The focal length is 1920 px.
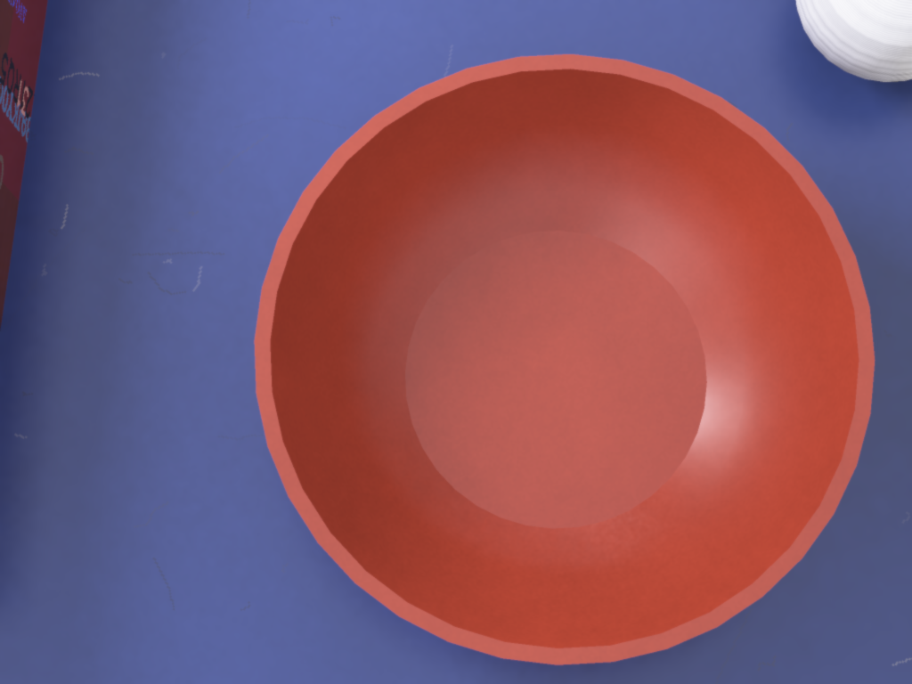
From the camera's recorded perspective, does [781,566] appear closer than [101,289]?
Yes

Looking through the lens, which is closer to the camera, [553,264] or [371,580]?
[371,580]

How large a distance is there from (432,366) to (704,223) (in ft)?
0.207

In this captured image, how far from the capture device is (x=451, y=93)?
374 millimetres

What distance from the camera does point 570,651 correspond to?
35.4cm

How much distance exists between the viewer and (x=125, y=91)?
1.346 feet

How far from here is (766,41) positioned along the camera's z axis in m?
0.412

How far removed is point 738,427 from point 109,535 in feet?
0.427

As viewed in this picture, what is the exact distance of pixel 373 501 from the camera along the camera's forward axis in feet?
1.239

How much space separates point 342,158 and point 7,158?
0.073 meters

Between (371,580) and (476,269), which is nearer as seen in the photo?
(371,580)

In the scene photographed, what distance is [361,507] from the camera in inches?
14.72

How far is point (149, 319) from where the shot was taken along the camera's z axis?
1.316 ft

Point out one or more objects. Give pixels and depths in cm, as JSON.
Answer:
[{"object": "bowl", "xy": [564, 359], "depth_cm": 39.5}]

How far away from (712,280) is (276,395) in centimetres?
9.4

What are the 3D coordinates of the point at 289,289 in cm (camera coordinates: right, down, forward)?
(-3.2, -1.0, 37.0)

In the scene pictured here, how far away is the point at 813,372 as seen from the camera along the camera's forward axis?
1.236 feet

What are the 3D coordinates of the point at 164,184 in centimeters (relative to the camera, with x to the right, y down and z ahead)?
(-6.2, -3.3, 40.6)
